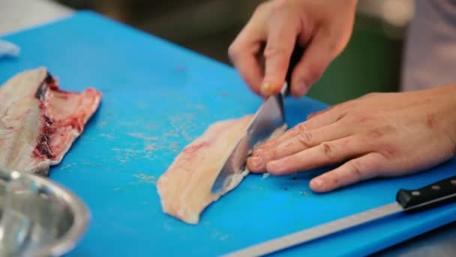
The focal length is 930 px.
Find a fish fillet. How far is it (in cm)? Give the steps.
Location: (200, 170)
Edge pixels: (167, 213), (248, 115)
Span in pixels = sqrt((248 - 167)^2 + (213 - 115)^2) = 127 px
Real span: about 10.9 cm
Depth = focal length * real span / span in pixels = 930 * 10.9 / 127 = 79.8 cm
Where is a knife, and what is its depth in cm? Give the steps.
Location: (257, 130)
Edge pixels: (217, 193), (302, 49)
Span in pixels = sqrt((302 - 217)^2 + (193 - 49)^2) = 167 px
Real span: about 15.1 cm
Depth = focal length * real span / span in pixels = 930 * 15.1 / 167 = 84.1 cm
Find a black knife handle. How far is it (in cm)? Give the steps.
Location: (292, 65)
Edge pixels: (284, 95), (298, 43)
Span in pixels = sqrt((298 - 284)^2 + (95 - 43)^2) = 54 px
Real span: about 5.5 cm
Depth = focal length * real span / span in pixels = 930 * 5.5 / 54 = 94.7 cm
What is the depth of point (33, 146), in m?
0.81
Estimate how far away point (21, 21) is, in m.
1.16
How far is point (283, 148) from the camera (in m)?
0.80
